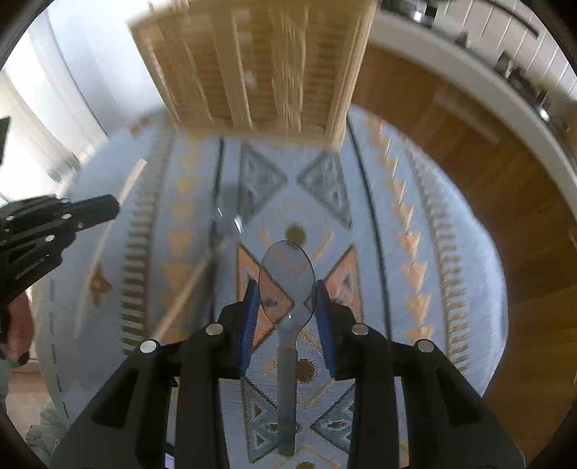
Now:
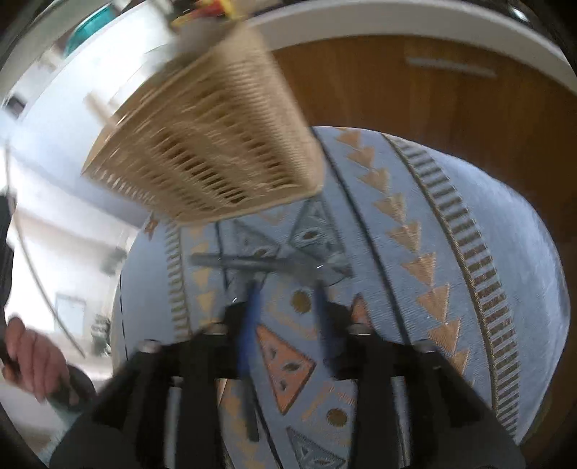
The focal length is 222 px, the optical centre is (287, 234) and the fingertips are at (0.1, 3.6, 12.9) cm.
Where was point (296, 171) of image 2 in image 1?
[334, 121]
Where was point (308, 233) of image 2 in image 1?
[317, 179]
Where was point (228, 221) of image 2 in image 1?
[237, 141]
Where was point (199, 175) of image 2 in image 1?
[253, 74]
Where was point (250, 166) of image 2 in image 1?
[301, 89]
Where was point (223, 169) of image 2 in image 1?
[277, 79]
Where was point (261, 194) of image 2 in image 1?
[287, 125]
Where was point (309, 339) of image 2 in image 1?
[294, 276]
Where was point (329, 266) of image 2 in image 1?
[331, 214]
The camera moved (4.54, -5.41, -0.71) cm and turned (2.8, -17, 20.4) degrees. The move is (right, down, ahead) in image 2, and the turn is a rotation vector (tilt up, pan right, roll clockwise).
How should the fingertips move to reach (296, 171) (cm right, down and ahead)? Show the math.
Same point in image 1: (334, 121)
Lens distortion: too large to triangulate
Depth ≈ 16.4 cm
Right of the camera ≈ 0.7 cm
Down from the camera ≈ -4.8 cm
From the fingertips = (right, down, depth) - fingertips = (0.7, -4.8, 16.4) - (0.1, 3.6, 12.9) = (0.6, -8.4, 3.5) cm
Between the fingers? no
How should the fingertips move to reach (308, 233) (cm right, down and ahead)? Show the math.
Same point in image 1: (317, 179)
Lens distortion: small
Corrected for the turn = (317, 179) rotated by (-2.8, 17, -20.4) degrees = (365, 167)
Disparity in y = 167 - 233 = -66 px
Pixels from centre = 167 - 234 = -67 px
Depth = (focal length × move down - pixels from centre × move ahead) / disparity = (222 × (-5.41) - (-67) × (-0.71)) / (-66) = (-1201.02 - 47.57) / (-66) = -1248.59 / (-66) = 18.9 cm
Right of the camera = (x - centre x) × depth / focal length = (308 - 287) × 18.9 / 222 = 1.8 cm
Down from the camera = (y - centre y) × depth / focal length = (233 - 234) × 18.9 / 222 = -0.1 cm
From the fingertips = (right, down, depth) - fingertips = (1.8, -0.1, 18.9) - (0.1, 3.6, 12.9) = (1.7, -3.7, 6.0) cm
Between the fingers? no
